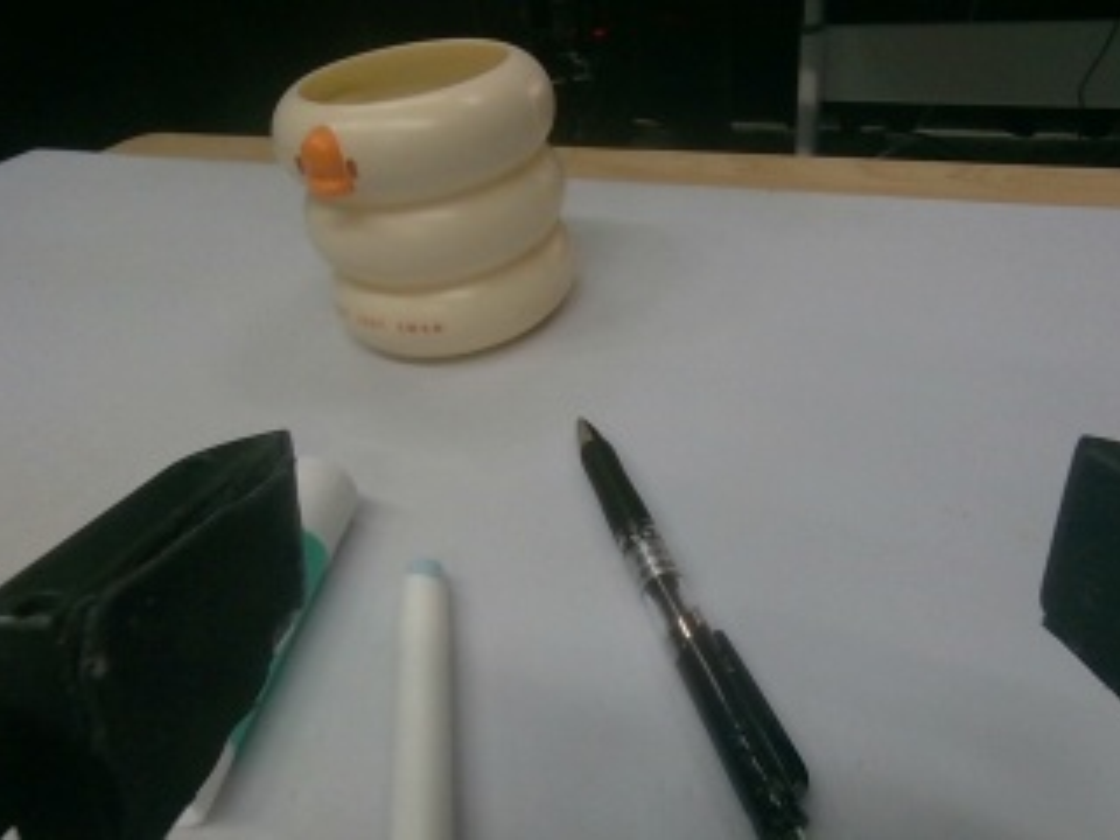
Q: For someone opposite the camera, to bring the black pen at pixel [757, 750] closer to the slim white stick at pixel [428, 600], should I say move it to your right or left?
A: right
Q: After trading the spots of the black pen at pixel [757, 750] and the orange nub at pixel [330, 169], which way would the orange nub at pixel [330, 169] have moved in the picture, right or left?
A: right
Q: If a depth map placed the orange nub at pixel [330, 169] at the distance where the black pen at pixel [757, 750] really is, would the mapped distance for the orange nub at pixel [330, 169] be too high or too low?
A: too low
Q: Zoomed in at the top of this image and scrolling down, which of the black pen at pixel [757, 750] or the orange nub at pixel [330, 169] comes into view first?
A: the orange nub
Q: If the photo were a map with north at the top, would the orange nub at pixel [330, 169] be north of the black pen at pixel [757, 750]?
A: yes
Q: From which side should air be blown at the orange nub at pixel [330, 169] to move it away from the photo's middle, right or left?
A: right
